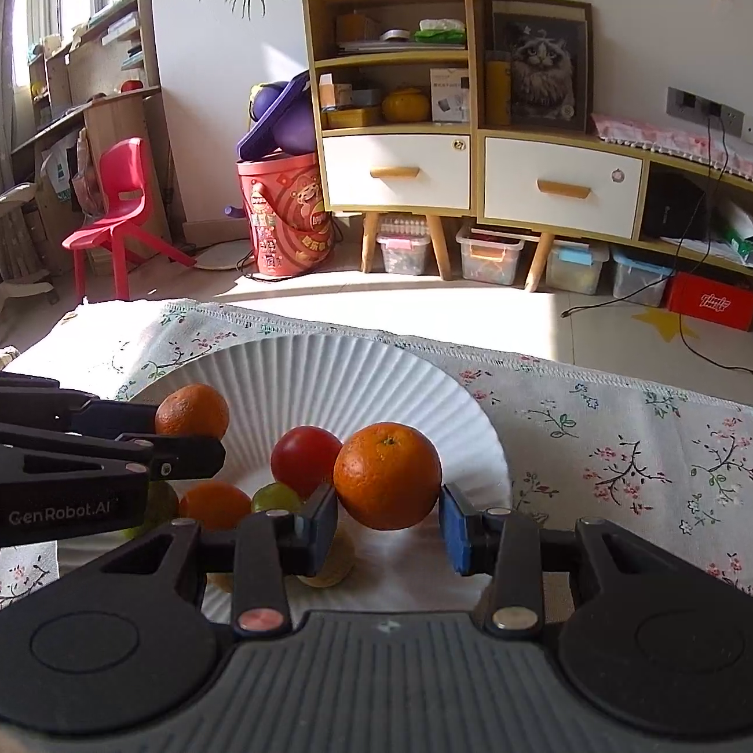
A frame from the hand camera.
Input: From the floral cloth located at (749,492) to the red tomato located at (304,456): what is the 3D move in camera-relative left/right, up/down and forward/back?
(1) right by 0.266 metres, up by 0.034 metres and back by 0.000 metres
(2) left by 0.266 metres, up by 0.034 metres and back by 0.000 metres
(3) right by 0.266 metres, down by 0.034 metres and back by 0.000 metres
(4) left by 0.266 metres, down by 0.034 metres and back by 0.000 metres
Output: (2)
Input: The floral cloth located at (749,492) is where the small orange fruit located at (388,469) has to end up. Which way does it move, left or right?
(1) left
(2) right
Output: (2)
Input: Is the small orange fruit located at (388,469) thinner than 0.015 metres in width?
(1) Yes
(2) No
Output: (2)
